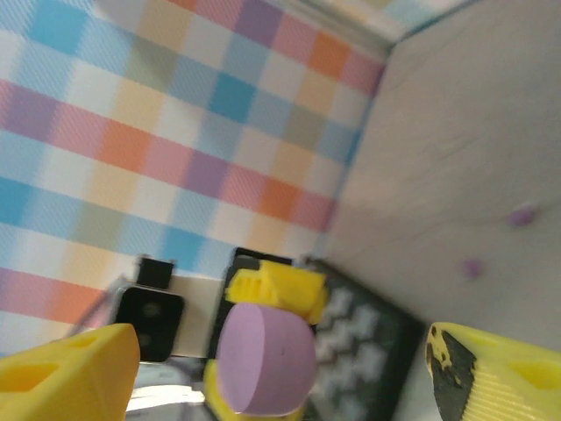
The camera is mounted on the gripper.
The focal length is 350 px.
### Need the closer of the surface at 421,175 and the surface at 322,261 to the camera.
the surface at 421,175

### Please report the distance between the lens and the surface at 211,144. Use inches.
about 29.4 inches

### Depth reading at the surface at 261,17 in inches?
about 29.0 inches

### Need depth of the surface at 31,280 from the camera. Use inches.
about 27.3 inches

